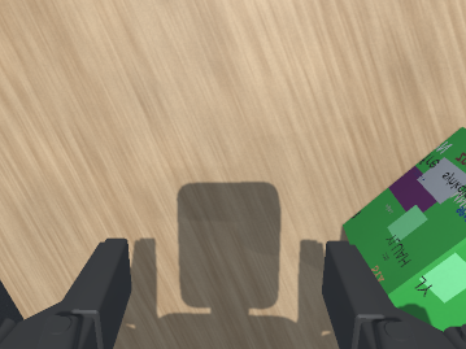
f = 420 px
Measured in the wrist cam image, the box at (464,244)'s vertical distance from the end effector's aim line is 1.4 centimetres up.
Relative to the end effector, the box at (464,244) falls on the right.
